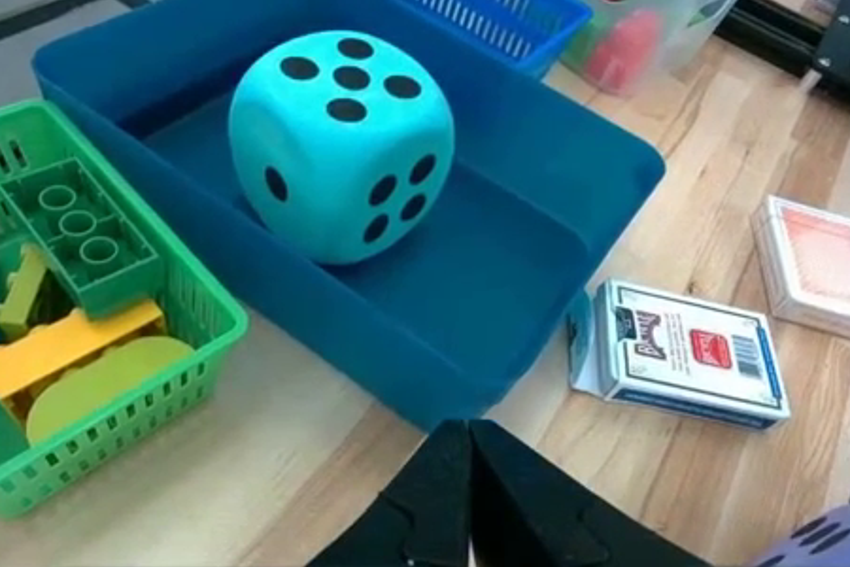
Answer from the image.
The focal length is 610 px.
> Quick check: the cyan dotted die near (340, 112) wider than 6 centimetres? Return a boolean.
True
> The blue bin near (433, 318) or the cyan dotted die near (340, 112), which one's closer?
Closer: the cyan dotted die
